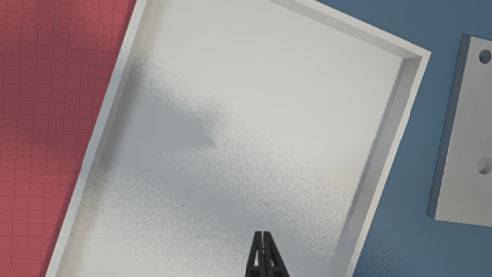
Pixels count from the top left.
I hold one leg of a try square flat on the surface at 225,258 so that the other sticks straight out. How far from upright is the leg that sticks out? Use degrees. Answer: 0°
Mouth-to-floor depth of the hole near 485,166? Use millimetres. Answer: 5 millimeters
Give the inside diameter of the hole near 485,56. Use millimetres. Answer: 12 millimeters
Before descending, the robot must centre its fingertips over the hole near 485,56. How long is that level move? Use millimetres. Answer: 237 millimeters
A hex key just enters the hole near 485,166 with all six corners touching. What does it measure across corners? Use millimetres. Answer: 16 millimeters
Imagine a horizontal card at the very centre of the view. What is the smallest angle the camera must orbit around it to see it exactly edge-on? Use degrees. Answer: 79°
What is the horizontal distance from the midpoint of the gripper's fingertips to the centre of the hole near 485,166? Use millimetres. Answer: 218 millimeters
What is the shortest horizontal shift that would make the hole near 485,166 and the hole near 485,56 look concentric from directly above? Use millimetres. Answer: 95 millimeters
